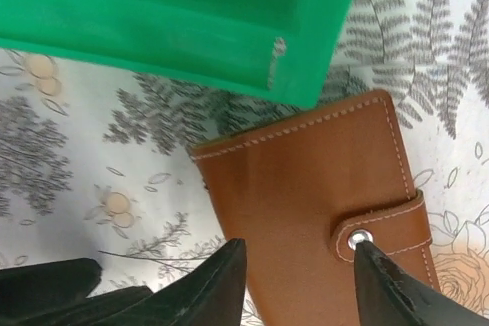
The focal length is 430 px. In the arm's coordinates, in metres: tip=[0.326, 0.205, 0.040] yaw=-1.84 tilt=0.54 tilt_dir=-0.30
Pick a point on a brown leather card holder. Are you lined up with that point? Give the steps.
Brown leather card holder: at (308, 179)
Where the gripper would land: (299, 223)
Offset right in the image ≈ 0.003 m
Offset up in the image ≈ 0.019 m
Image right, in the arm's axes = (cos(yaw), sin(yaw)) = (cos(-1.84), sin(-1.84)) = (-0.266, -0.964)
Image up, in the arm's axes = (-sin(yaw), cos(yaw)) = (0.964, -0.266)
Move = offset right * image right + offset up * image up = 0.003 * (-0.266, -0.964) + 0.019 * (0.964, -0.266) = (0.018, -0.008) m
Goal = tip + move = (0.326, 0.205) + (0.018, -0.008) = (0.344, 0.197) m
Length of the move = sqrt(0.018^2 + (-0.008)^2) = 0.01970 m
Lined up (within 0.02 m)? 0.01970 < 0.02, so yes
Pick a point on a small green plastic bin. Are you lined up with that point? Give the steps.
Small green plastic bin: at (219, 19)
Where the gripper would land: (299, 223)
Offset right in the image ≈ -0.021 m
Offset up in the image ≈ 0.074 m
Image right, in the arm's axes = (cos(yaw), sin(yaw)) = (cos(-1.84), sin(-1.84)) = (-0.266, -0.964)
Image up, in the arm's axes = (-sin(yaw), cos(yaw)) = (0.964, -0.266)
Move = offset right * image right + offset up * image up = -0.021 * (-0.266, -0.964) + 0.074 * (0.964, -0.266) = (0.077, 0.001) m
Goal = tip + move = (0.326, 0.205) + (0.077, 0.001) = (0.403, 0.206) m
Length of the move = sqrt(0.077^2 + 0.001^2) = 0.077 m
Lined up (within 0.02 m)? 0.077 >= 0.02, so no
